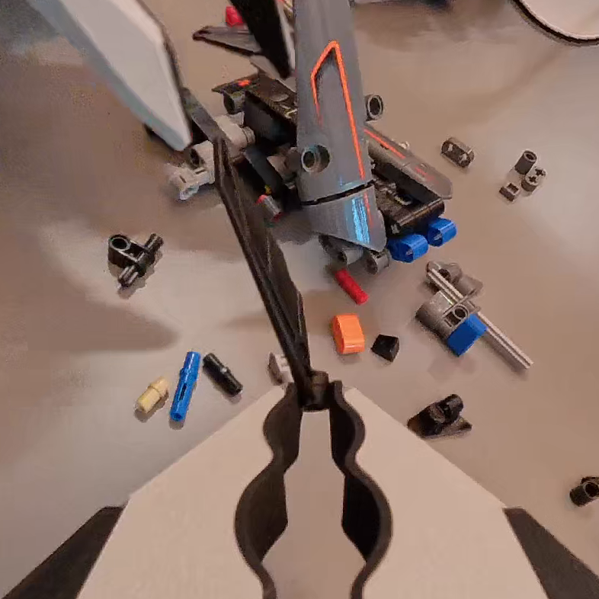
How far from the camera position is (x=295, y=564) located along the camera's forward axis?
0.173 metres

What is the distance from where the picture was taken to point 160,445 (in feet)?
0.616

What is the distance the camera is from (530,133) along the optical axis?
342 mm

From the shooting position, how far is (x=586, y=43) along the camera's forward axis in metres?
0.412
